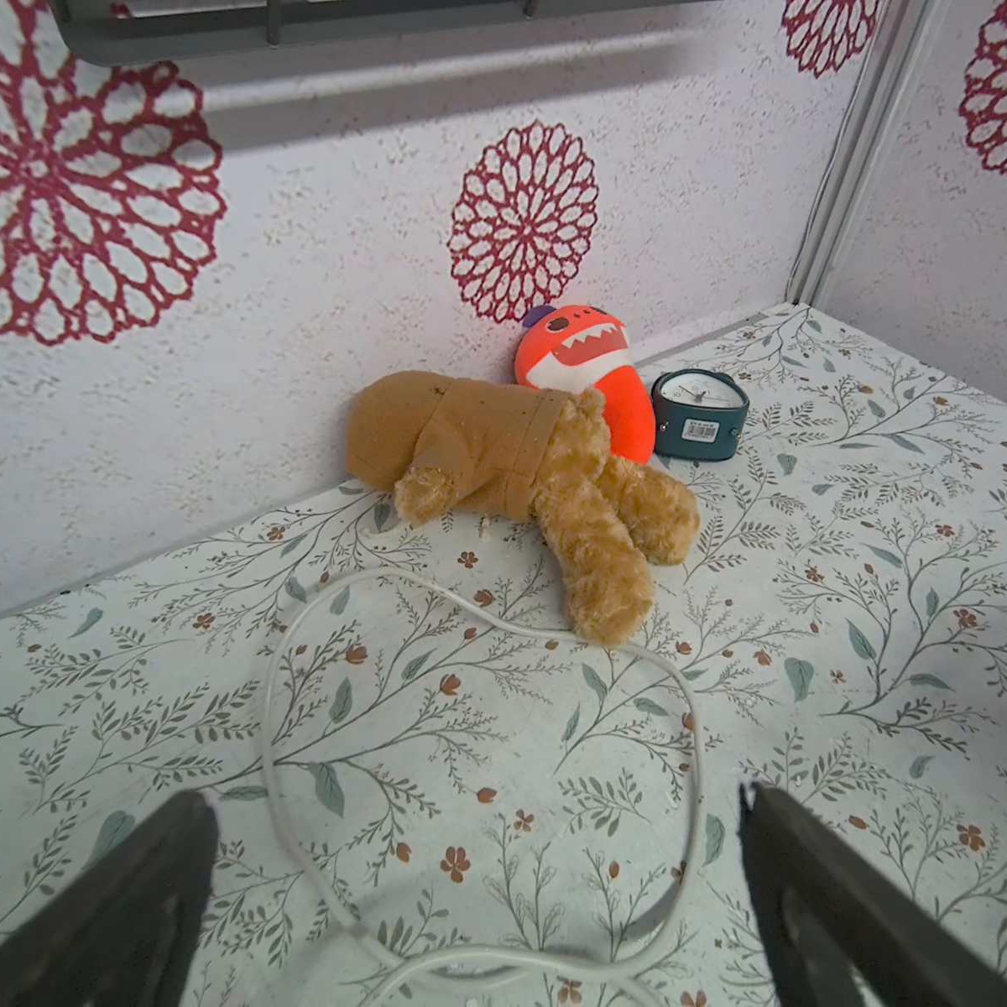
Q: Find the true width of the alarm clock. Answer in centimetres.
A: 8.1 cm.
Q: How do the brown plush and the alarm clock compare, which is closer to the camera?
A: The brown plush.
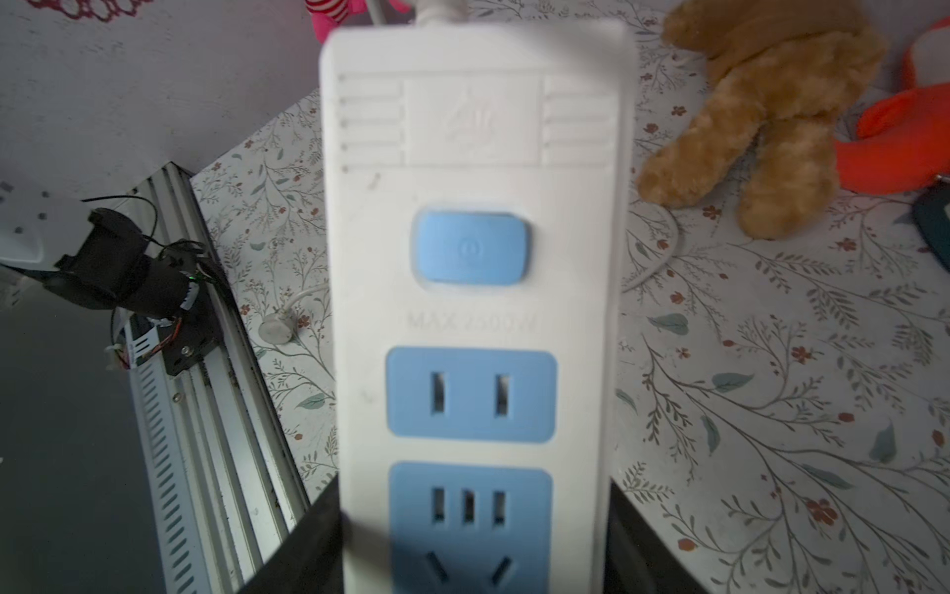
Q: How do the blue button and the brown plush compare, which is closer to the camera?
A: The blue button.
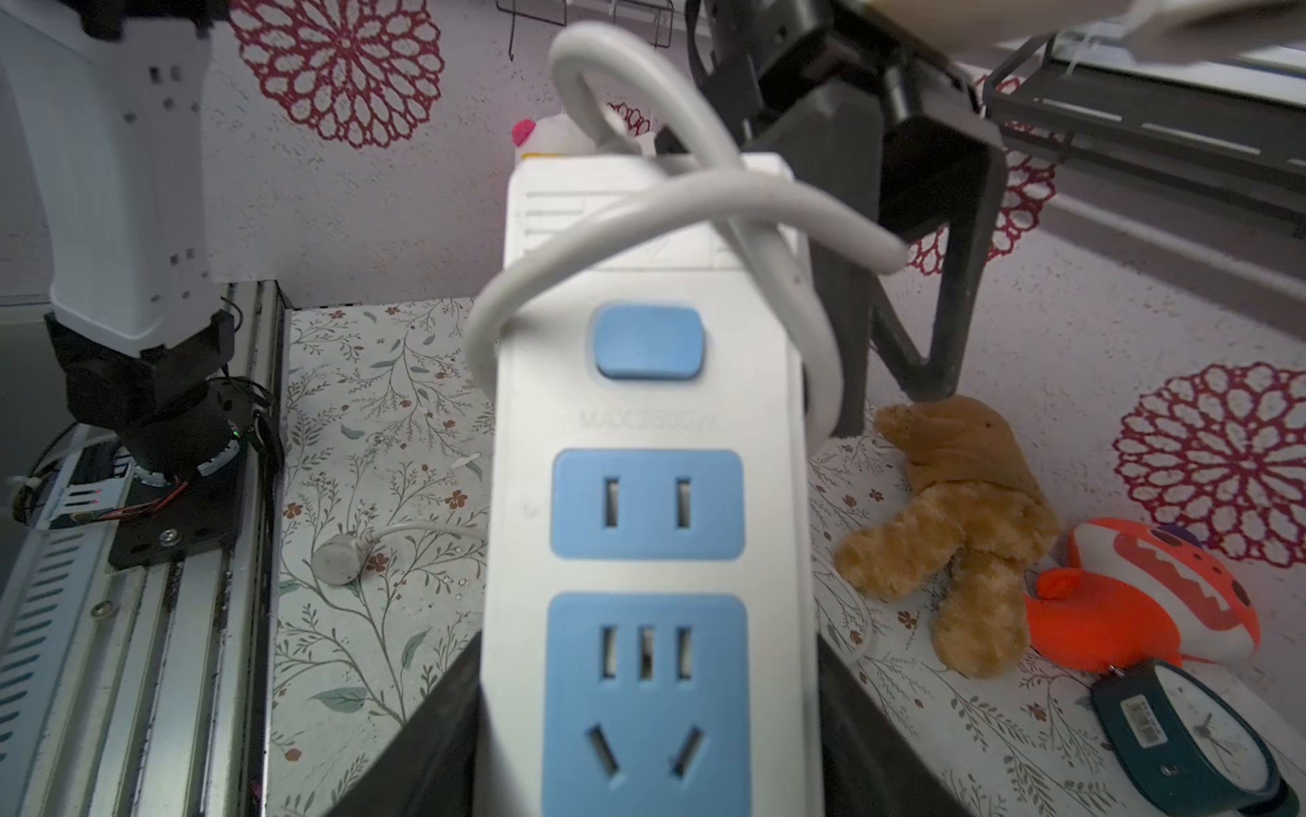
Q: How do the blue button and the blue alarm clock compare, which is closer to the camera?
A: The blue button.
